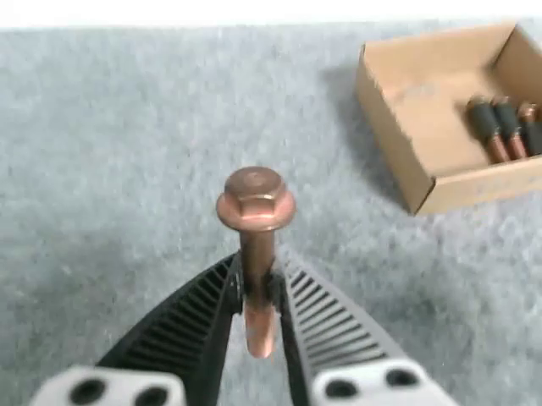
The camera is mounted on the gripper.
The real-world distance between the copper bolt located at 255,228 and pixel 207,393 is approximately 4.1 centimeters.
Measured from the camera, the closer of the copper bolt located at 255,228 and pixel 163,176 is the copper bolt located at 255,228.
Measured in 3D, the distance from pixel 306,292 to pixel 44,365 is 23.7 centimeters.
